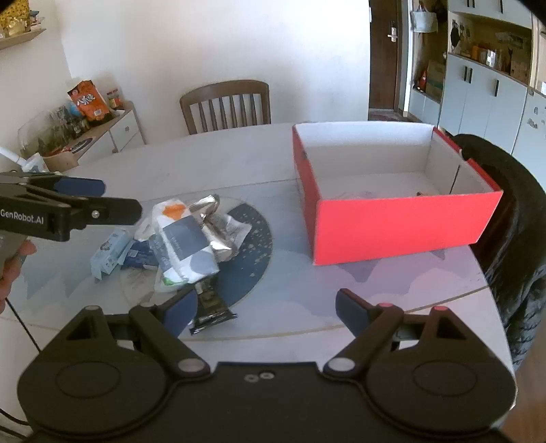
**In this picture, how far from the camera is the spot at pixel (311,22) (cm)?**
92.9cm

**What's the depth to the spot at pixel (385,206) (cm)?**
24.8cm

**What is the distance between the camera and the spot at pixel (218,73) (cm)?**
108.4cm

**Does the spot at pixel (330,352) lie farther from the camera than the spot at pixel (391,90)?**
nope

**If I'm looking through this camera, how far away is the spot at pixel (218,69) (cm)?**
106.5cm

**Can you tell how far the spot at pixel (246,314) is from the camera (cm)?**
28.5cm

